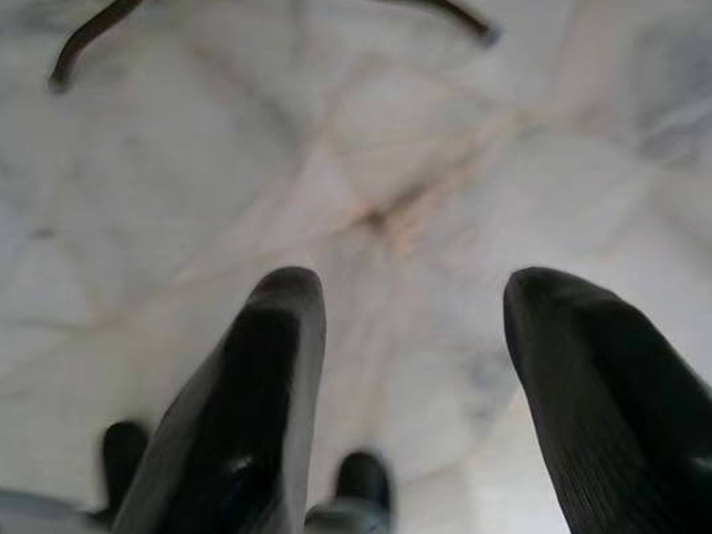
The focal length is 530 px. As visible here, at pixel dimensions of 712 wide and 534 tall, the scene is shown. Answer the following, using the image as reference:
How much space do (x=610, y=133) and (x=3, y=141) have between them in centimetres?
90.0

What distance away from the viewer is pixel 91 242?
0.761 m

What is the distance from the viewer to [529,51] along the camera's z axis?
0.777 metres

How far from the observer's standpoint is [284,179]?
0.744 metres

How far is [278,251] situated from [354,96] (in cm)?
25.5

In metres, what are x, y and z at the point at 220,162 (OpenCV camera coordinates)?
(-0.198, -0.153, 0.769)

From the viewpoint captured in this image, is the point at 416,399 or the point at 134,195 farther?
the point at 134,195

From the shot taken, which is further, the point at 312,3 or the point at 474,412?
the point at 312,3

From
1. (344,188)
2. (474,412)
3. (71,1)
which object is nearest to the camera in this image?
(474,412)

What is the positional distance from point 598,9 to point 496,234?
405 mm

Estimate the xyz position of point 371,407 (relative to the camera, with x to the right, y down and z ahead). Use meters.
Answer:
(0.019, 0.169, 0.640)

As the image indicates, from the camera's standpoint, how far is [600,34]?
78.9cm

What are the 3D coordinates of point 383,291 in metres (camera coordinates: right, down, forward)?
(0.035, 0.031, 0.676)

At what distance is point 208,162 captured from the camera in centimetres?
77.1

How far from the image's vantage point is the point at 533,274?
10.1 cm

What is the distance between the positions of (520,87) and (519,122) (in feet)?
0.198

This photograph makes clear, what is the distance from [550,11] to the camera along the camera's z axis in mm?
796

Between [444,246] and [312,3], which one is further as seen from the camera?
[312,3]

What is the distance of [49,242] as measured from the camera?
766 mm

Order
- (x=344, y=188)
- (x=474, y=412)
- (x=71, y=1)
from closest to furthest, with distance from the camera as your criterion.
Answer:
(x=474, y=412) → (x=344, y=188) → (x=71, y=1)

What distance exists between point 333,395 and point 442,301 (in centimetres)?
17.7

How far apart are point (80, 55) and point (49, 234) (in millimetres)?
290

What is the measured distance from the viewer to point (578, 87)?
0.764 metres
